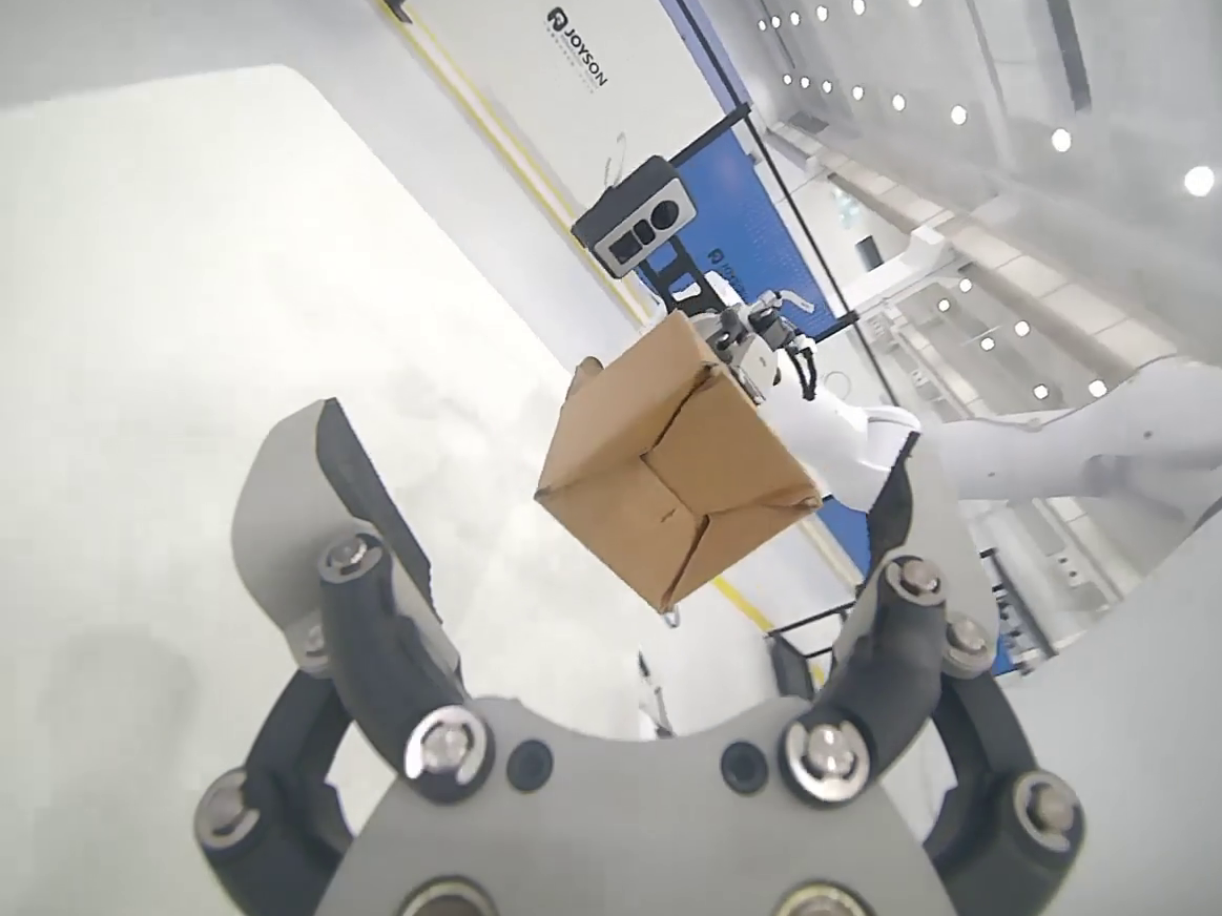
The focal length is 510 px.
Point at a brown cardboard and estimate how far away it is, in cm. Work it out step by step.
Position in the image: (665, 471)
Opposite edges: (571, 533), (748, 399)
Size in pixels = √((748 − 571)² + (533 − 399)²) = 222 px
Real size ≈ 8.5 cm
Depth = focal length × real size ÷ size in pixels = 510 × 8.5 ÷ 222 = 19.5 cm
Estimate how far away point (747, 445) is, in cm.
18.8
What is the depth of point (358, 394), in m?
0.356
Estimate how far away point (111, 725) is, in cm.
16.9
